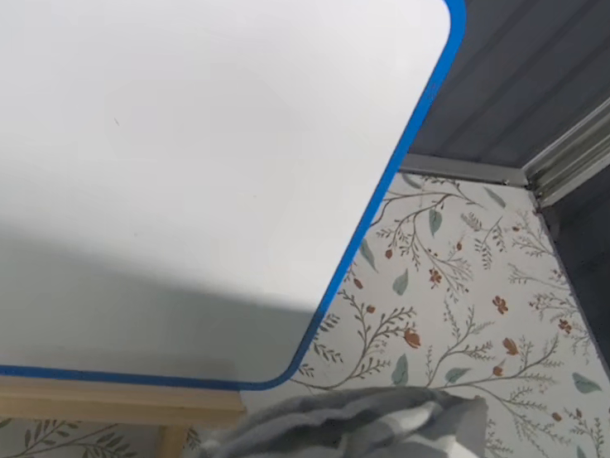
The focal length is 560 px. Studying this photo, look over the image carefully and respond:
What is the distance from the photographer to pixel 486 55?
1.831ft

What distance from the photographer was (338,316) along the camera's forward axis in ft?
1.578

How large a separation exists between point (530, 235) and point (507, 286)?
0.082 meters

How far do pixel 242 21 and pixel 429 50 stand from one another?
2.97 inches

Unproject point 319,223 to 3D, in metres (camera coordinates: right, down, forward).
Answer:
(0.004, -0.002, 0.264)

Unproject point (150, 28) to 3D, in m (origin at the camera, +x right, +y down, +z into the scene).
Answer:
(-0.055, -0.066, 0.192)

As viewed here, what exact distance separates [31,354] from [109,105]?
0.132m

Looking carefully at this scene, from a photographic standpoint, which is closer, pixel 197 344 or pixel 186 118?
pixel 186 118

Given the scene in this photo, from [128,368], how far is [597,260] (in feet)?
1.853

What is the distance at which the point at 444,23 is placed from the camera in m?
0.229

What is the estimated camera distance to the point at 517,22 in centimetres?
53.6

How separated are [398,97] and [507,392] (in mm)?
366

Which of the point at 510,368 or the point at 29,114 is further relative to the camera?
the point at 510,368

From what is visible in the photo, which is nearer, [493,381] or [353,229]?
[353,229]

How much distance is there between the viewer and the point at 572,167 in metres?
0.700

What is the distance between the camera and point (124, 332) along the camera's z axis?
0.871ft

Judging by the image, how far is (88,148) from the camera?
0.208m

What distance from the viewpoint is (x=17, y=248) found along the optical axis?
221mm

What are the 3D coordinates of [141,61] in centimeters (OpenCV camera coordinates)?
(-6.0, -5.7, 19.7)

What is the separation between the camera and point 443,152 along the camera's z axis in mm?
672

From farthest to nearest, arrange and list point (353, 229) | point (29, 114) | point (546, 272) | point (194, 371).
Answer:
point (546, 272)
point (194, 371)
point (353, 229)
point (29, 114)

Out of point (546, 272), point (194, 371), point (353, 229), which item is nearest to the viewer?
point (353, 229)

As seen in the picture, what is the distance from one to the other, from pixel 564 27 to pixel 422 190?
0.174 m
